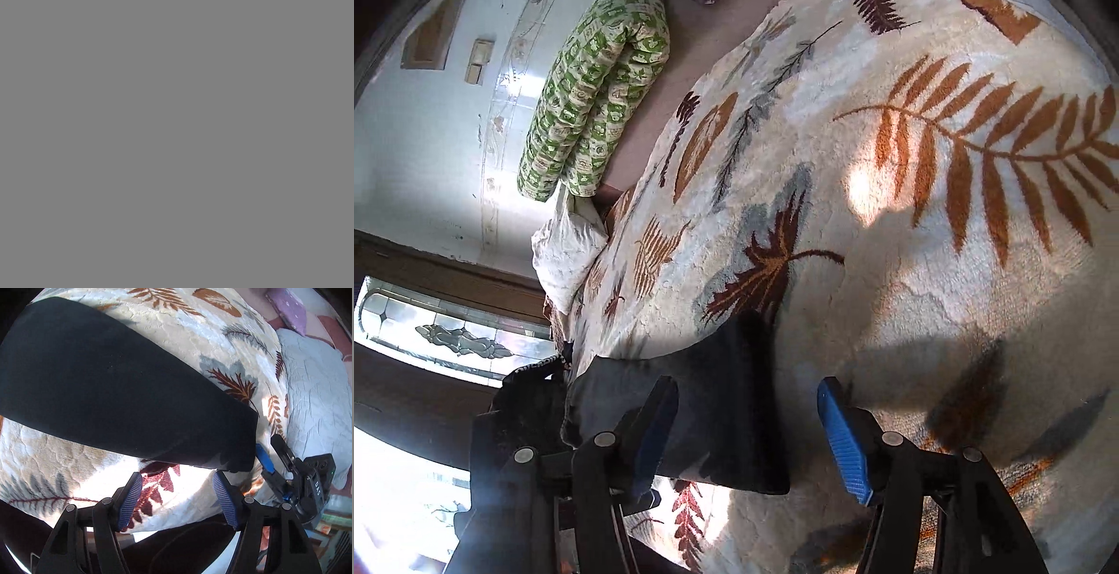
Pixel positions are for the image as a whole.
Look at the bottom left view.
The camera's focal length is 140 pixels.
Operator: depth from camera for point [110, 413]
Robot: 14.2cm
Operator: Compute the depth of point [193, 376] in camera coordinates.
Robot: 18.7cm
Operator: depth from camera for point [136, 359]
Robot: 14.8cm
Operator: How far away from the viewer does point [90, 348] sit?
Robot: 12.0cm
Operator: distance camera point [223, 398]
Robot: 20.9cm
Operator: depth of point [155, 327]
Robot: 16.4cm
Operator: I'd like the distance from the camera to point [168, 499].
Robot: 20.6cm
